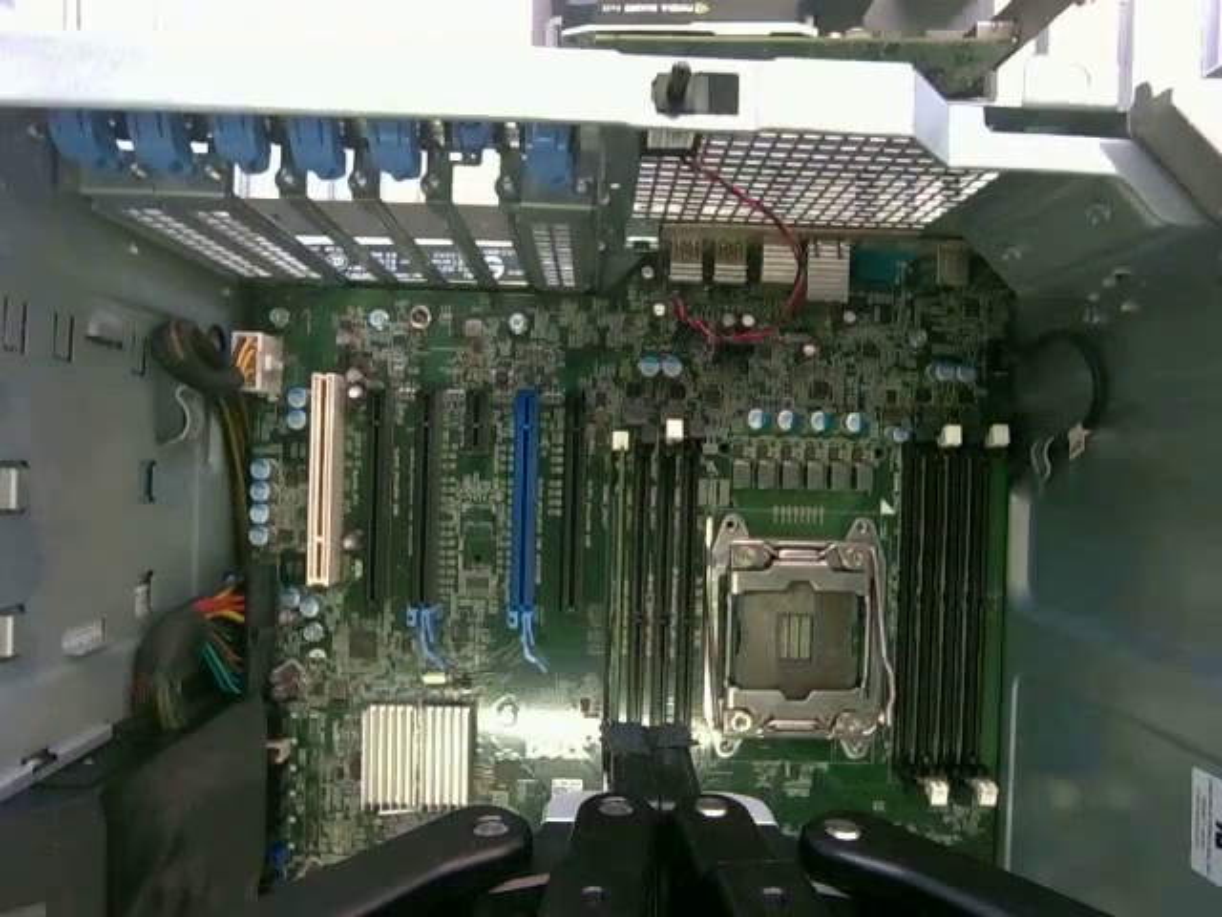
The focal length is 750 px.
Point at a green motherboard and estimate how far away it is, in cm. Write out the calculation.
Position in the image: (524, 597)
Endpoints: (282, 571), (1004, 553)
Size in the image = √((1004 − 282)² + (571 − 553)²) = 722 px
Actual size ≈ 31.0 cm
Distance from the camera = focal length × actual size ÷ size in the image = 750 × 31.0 ÷ 722 = 32.2 cm
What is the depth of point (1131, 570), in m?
0.26
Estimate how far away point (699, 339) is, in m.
0.32
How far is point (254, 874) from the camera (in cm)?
28.8
